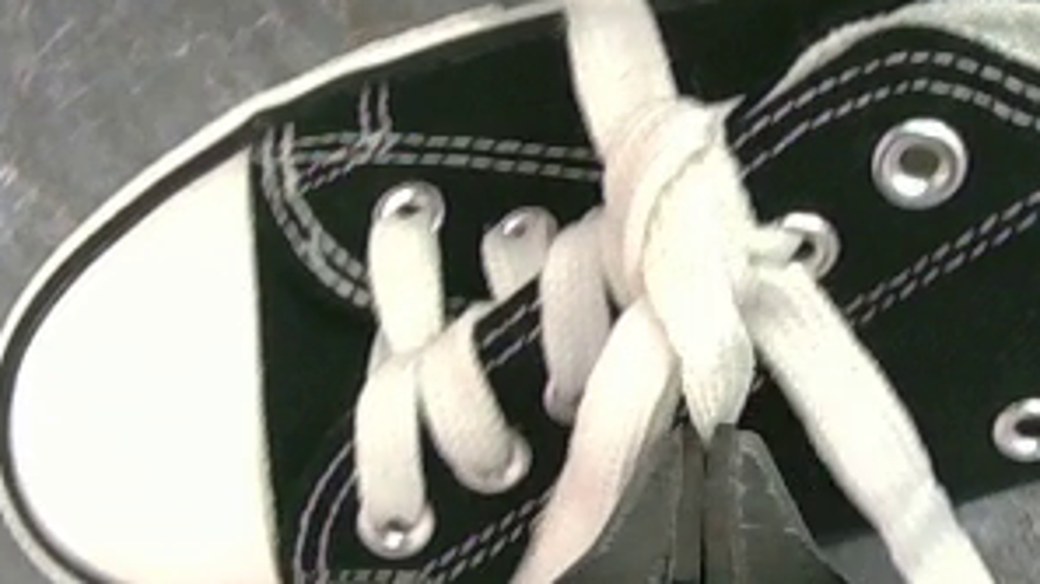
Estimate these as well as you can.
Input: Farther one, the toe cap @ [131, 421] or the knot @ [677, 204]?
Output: Farther: the toe cap
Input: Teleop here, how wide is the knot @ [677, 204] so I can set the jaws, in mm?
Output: The knot @ [677, 204]: about 16 mm.
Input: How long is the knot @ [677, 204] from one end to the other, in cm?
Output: Around 3.3 cm long.
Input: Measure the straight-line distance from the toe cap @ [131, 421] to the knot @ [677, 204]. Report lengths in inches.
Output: About 3.7 in.
